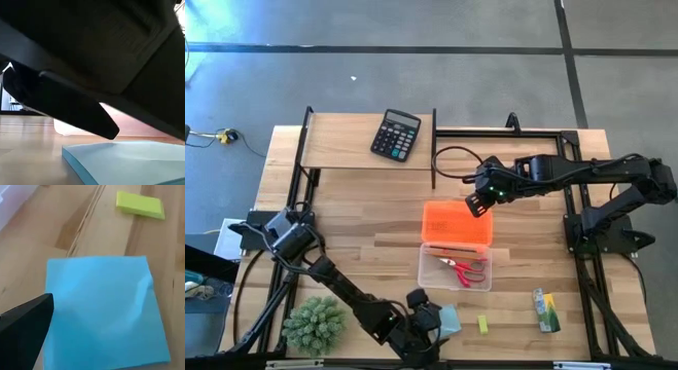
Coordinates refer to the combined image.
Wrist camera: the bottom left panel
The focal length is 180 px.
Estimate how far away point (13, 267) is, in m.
0.131
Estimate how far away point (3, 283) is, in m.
0.124
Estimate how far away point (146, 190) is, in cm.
19.7
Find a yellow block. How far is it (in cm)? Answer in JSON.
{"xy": [140, 204], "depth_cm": 17.5}
